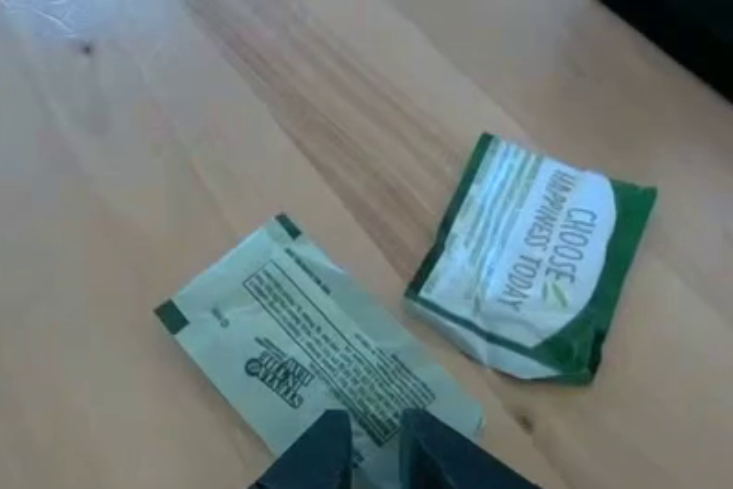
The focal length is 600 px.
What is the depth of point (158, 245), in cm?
13.4
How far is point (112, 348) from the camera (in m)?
0.124
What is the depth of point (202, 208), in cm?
13.7
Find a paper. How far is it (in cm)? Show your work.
Pixel: (289, 337)
Edge pixels: (259, 435), (385, 311)
Size in pixels = √((385 - 259)² + (435 - 311)²) = 177 px
Physical size ≈ 3.6 cm
Distance from the camera = focal length × physical size / size in pixels = 600 × 3.6 / 177 = 12.2 cm
